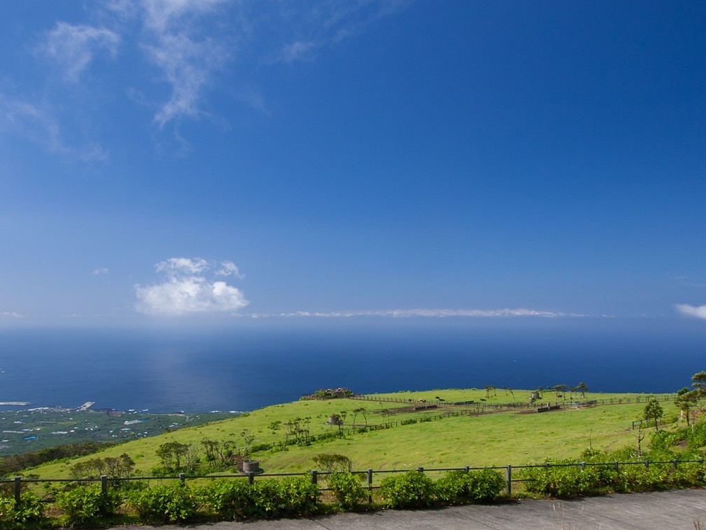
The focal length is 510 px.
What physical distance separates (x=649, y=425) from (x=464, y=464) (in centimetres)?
1562

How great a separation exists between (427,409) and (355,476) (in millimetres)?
56639

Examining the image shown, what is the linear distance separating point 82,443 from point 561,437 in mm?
69504

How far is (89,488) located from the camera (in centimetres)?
1065

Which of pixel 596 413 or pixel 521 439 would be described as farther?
pixel 596 413

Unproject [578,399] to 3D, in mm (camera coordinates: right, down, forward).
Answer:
(30858, 19451, 69548)

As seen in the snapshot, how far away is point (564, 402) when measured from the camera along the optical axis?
215 feet

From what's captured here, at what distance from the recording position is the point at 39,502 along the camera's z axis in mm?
10433

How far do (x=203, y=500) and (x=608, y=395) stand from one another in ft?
258

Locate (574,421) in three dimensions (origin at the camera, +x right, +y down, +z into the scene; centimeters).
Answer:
(1934, 1435, 4404)

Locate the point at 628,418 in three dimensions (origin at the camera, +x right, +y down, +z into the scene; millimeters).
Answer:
(23107, 13567, 42534)

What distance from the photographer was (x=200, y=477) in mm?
11913

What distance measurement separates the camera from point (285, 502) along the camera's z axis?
1199 cm

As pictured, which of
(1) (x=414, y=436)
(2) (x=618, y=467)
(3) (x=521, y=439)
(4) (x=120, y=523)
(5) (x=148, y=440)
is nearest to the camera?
(4) (x=120, y=523)

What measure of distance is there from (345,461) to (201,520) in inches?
893

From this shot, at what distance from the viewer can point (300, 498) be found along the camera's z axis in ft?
39.6

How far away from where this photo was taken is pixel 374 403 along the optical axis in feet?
251

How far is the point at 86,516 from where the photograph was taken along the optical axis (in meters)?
10.4

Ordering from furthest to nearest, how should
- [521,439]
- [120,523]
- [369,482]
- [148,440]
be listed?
[148,440] → [521,439] → [369,482] → [120,523]

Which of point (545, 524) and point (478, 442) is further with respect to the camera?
point (478, 442)

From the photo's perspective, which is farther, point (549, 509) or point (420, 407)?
point (420, 407)

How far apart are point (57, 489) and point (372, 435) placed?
4014cm

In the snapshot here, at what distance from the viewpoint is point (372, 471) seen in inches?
521
